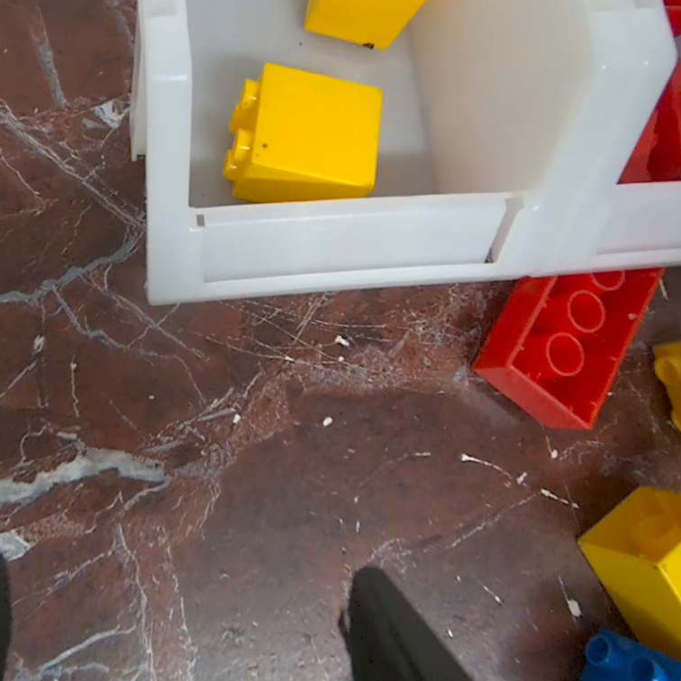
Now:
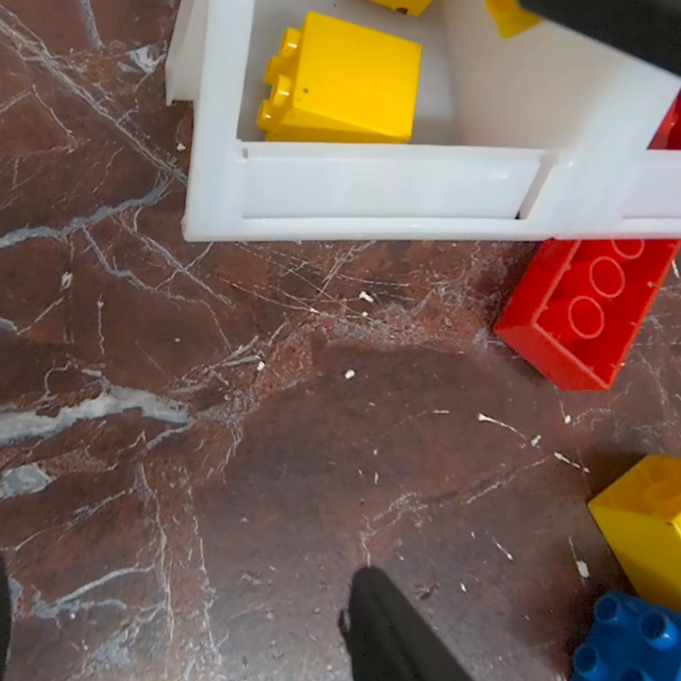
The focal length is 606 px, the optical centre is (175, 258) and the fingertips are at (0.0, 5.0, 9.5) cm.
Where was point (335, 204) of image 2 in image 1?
[297, 261]
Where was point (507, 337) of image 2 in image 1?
[487, 375]
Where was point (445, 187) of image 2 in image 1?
[409, 236]
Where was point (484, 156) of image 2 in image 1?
[448, 204]
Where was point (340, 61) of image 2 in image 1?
[298, 113]
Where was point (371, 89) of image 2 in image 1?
[331, 139]
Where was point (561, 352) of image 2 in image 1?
[540, 393]
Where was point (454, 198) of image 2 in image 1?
[419, 247]
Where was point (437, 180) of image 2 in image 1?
[401, 230]
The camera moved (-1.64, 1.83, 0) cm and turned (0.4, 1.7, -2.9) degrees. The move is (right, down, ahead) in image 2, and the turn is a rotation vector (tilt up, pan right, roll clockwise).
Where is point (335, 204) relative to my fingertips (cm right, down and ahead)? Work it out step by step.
Match in image 1: (297, 261)
Lens distortion: small
Without the rotation = (297, 261) rotated by (-0.4, -1.7, 2.9) degrees = (278, 271)
Disparity in y = 271 - 204 = 67 px
Pixels from centre = 271 - 258 = 13 px
Depth = (focal length * move down - pixels from centre * move ahead) / disparity = (606 * 1.83 - 13 * 0) / 67 = (1108.98 - 0) / 67 = 1108.98 / 67 = 16.6 cm
Right of the camera = (x - centre x) * depth / focal length = (335 - 175) * 16.6 / 606 = 4.4 cm
Down from the camera = (y - centre y) * depth / focal length = (204 - 258) * 16.6 / 606 = -1.5 cm
From the fingertips = (right, down, depth) - fingertips = (4.4, -1.5, 16.6) - (0.0, 5.0, 9.5) = (4.4, -6.5, 7.1) cm
If I closed now, would that point be between the fingertips? no
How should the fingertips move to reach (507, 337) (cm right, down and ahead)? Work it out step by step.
Match in image 1: (487, 375)
Lens distortion: small
Without the rotation = (487, 375) rotated by (-0.4, -1.7, 2.9) degrees = (459, 393)
Disparity in y = 393 - 337 = 56 px
Pixels from centre = 393 - 258 = 135 px
Depth = (focal length * move down - pixels from centre * move ahead) / disparity = (606 * 1.83 - 135 * 0) / 56 = (1108.98 - 0) / 56 = 1108.98 / 56 = 19.8 cm
Right of the camera ≈ 10.8 cm
Down from the camera ≈ 2.4 cm
From the fingertips = (right, down, depth) - fingertips = (10.8, 2.4, 19.8) - (0.0, 5.0, 9.5) = (10.8, -2.6, 10.3) cm
If I closed now, would that point be between the fingertips? no
